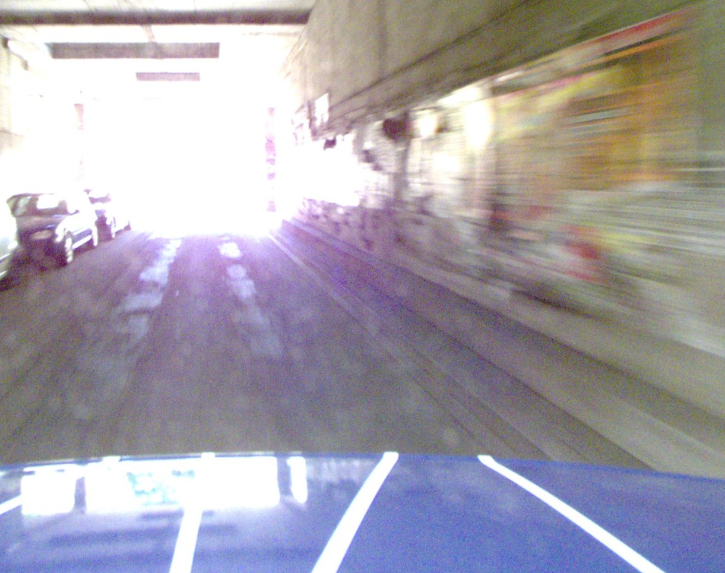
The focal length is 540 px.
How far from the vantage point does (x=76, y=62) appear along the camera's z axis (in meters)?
13.0

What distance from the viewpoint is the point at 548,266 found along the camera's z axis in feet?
13.7

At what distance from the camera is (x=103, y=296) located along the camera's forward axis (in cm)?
727

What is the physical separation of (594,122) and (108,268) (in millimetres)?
8547

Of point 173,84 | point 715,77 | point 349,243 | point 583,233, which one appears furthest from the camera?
point 173,84

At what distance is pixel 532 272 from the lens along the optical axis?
4.33 meters

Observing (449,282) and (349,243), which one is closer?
(449,282)

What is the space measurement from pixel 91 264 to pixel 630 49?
963cm

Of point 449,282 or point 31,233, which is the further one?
point 31,233

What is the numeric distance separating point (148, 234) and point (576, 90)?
13919 millimetres

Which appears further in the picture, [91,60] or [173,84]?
[173,84]

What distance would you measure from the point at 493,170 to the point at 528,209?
0.45 metres

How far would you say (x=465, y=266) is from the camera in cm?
528

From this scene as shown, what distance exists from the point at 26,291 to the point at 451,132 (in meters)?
6.60

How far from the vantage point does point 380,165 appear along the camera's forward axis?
7281 millimetres

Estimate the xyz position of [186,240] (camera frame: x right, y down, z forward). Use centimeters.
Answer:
(-472, -114, 1397)

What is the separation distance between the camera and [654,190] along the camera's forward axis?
3.21 metres

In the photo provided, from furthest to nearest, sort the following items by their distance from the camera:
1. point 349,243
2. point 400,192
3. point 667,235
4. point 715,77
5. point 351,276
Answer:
point 349,243
point 351,276
point 400,192
point 667,235
point 715,77

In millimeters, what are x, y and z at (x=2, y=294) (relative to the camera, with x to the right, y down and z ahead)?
(-5135, 247, 6890)

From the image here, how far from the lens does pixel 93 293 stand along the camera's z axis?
7540mm

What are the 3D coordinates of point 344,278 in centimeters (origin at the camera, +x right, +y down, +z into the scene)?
(-34, -12, 828)

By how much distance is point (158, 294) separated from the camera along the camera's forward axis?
24.7ft

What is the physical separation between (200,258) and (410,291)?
230 inches
